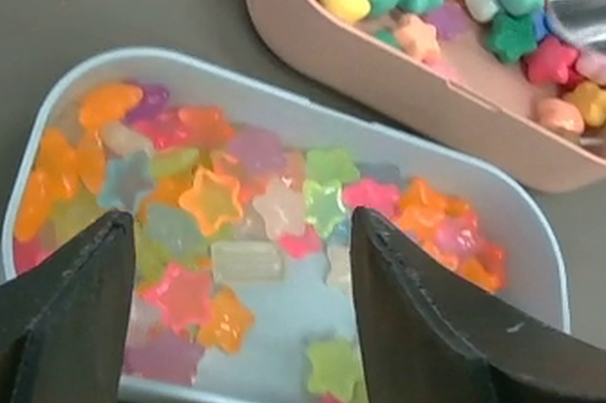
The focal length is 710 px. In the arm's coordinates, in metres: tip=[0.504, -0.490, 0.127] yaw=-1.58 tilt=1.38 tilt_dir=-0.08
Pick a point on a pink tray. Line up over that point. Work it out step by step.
Pink tray: pixel (476, 112)
Going straight down, the gripper lands at: (156, 310)
Gap right in the image ~ 0.119 m
Gap up in the image ~ 0.086 m
Image right, in the arm's axes = (cos(yaw), sin(yaw)) = (cos(-1.58), sin(-1.58)) = (-0.009, -1.000)
Image up, in the arm's axes = (-sin(yaw), cos(yaw)) = (1.000, -0.009)
Move = gap right * image right + gap up * image up = 0.119 * (-0.009, -1.000) + 0.086 * (1.000, -0.009) = (0.085, -0.120) m
Goal = tip + move = (0.504, -0.490) + (0.085, -0.120) = (0.589, -0.610) m
Distance to move = sqrt(0.085**2 + (-0.120)**2) = 0.147 m
Lined up to begin with (within 0.02 m)? 0.147 >= 0.02, so no
